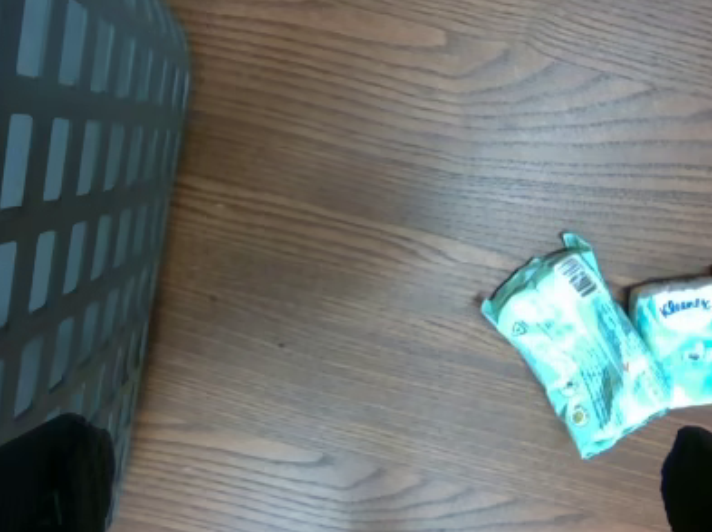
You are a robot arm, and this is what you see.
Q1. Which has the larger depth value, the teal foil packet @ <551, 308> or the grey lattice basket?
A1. the teal foil packet

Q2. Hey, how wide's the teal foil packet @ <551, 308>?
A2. approx. 6.6 cm

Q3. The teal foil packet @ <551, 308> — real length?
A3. approx. 11.6 cm

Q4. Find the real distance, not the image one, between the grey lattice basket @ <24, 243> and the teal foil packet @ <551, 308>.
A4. approx. 28.1 cm

